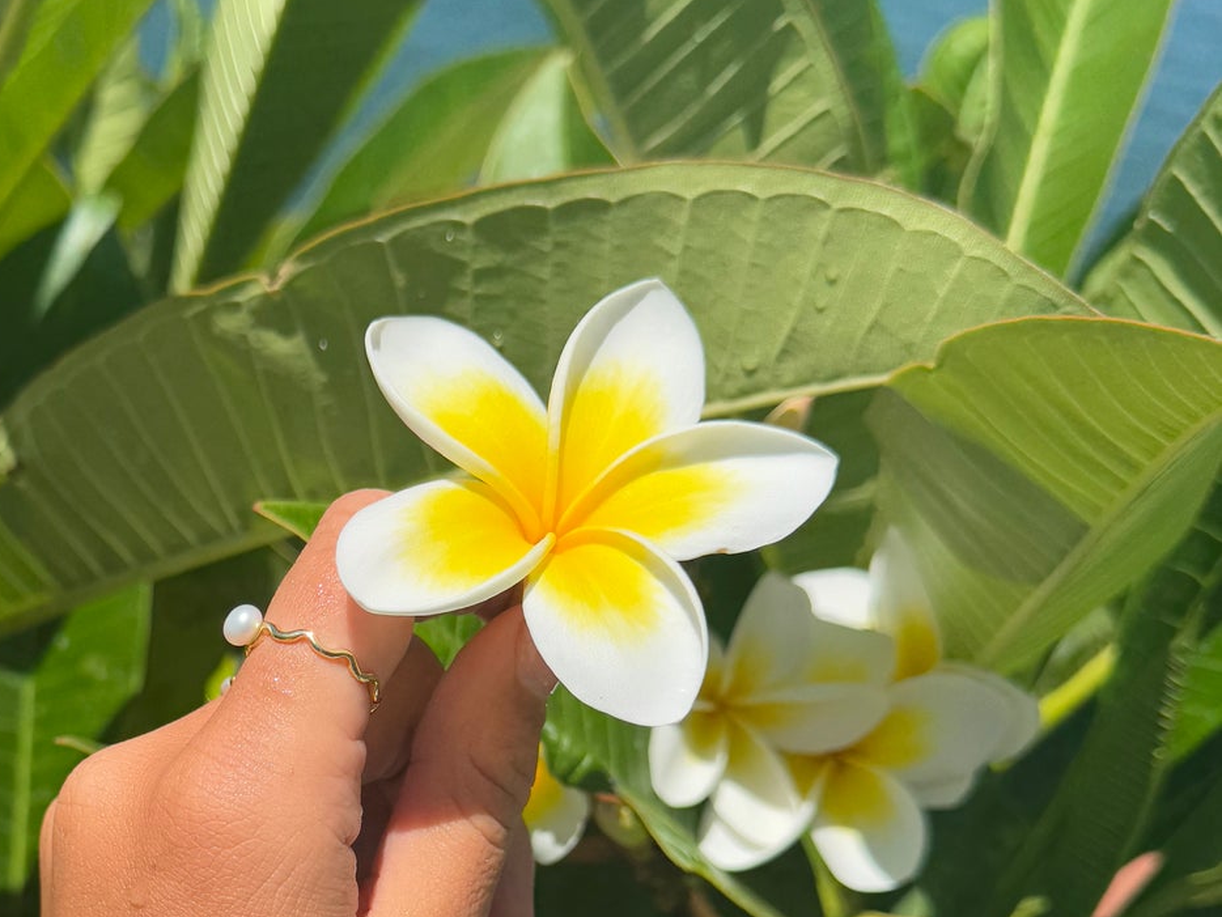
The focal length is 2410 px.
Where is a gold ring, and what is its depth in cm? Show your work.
Pixel: (259, 628)
Opposite edges: (225, 618), (381, 683)
Apparent size = sqrt((381 - 225)**2 + (683 - 618)**2) = 169 px
Actual size ~ 1.9 cm
Depth = focal length * actual size / apparent size = 2410 * 1.9 / 169 = 27.1 cm
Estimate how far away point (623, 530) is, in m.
0.26
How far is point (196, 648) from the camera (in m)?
0.39
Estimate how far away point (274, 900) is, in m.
0.27
